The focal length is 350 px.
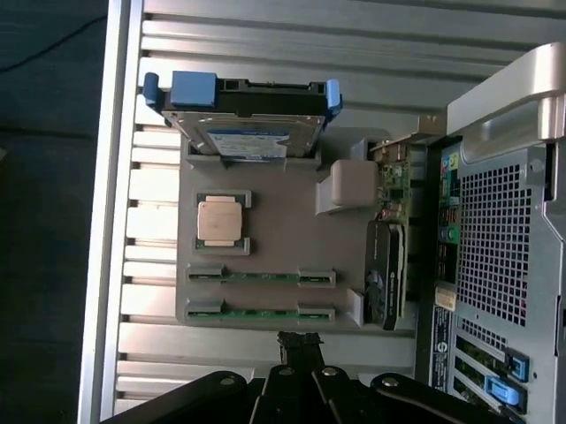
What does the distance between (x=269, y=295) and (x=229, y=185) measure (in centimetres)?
12.0

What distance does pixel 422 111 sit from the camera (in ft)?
1.228

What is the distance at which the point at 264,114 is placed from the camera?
212 millimetres

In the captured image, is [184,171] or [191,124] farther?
[184,171]

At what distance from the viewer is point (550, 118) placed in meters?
0.212

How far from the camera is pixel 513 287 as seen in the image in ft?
0.783

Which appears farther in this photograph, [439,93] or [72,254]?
[72,254]

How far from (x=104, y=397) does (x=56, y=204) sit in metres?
1.067

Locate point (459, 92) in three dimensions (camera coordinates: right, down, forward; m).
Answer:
(0.193, -0.135, 0.376)

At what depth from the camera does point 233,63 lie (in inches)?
14.63

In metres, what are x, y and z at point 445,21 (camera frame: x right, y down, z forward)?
(0.180, -0.214, 0.379)

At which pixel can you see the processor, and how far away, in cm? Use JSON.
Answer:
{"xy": [219, 221], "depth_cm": 34.3}

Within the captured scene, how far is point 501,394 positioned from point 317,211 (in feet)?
0.688

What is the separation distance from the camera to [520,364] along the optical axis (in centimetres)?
22.2

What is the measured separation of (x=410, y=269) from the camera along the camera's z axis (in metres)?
0.369

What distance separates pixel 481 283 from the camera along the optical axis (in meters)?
0.275

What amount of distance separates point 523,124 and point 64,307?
54.20 inches
